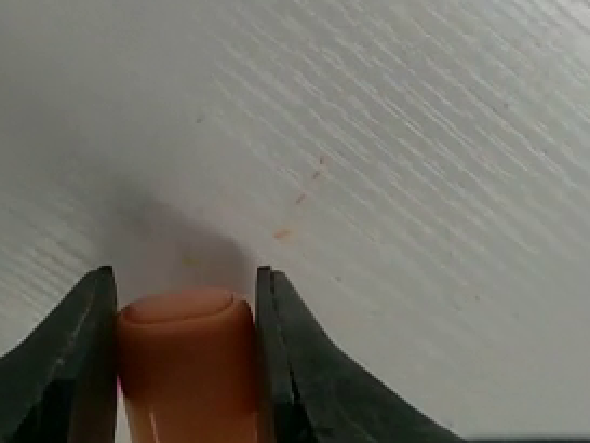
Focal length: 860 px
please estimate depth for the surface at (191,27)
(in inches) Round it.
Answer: About 6 inches.
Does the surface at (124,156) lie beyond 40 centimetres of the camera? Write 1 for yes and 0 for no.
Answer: 0
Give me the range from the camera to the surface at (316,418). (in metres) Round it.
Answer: About 0.08 metres.
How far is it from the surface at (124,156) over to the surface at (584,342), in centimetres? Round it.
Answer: About 9 centimetres.
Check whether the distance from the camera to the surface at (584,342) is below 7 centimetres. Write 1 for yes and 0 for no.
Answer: 0
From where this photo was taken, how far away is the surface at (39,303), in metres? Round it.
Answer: About 0.16 metres.
